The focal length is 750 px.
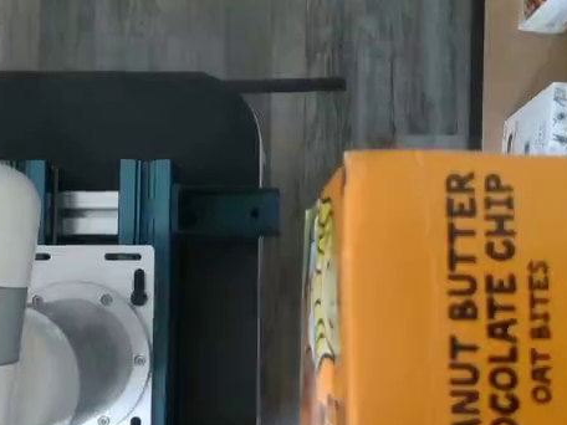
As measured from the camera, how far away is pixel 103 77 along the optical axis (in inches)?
27.98

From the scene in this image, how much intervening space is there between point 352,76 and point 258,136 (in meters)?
0.38

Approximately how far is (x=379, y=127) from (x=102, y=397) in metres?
0.62

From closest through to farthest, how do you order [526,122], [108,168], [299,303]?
[108,168] → [526,122] → [299,303]

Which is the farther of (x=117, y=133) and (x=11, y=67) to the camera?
(x=11, y=67)

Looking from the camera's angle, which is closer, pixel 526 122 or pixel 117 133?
pixel 117 133

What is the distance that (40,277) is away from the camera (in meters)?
0.62

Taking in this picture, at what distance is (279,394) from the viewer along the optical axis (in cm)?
99.1

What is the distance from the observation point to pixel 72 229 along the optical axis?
68.4 centimetres

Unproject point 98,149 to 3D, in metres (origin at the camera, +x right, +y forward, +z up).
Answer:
(-0.173, 0.701, 0.059)

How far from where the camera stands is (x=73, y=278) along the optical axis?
0.61m

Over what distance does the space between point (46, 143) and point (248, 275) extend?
0.742 feet

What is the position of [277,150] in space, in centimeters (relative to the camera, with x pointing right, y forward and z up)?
(-0.8, 103.5, 8.5)

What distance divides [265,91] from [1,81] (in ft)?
1.36

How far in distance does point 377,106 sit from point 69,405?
2.304 feet

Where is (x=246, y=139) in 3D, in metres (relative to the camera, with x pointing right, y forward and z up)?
(-0.034, 0.700, 0.068)

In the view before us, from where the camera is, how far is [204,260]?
0.69m

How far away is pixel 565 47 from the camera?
3.221 feet

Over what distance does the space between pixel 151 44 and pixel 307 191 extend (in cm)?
30.4

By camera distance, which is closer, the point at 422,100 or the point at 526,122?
the point at 526,122

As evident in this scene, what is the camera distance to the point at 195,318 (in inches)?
26.88

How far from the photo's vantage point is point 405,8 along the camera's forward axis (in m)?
1.06

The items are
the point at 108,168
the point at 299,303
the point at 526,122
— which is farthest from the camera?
the point at 299,303
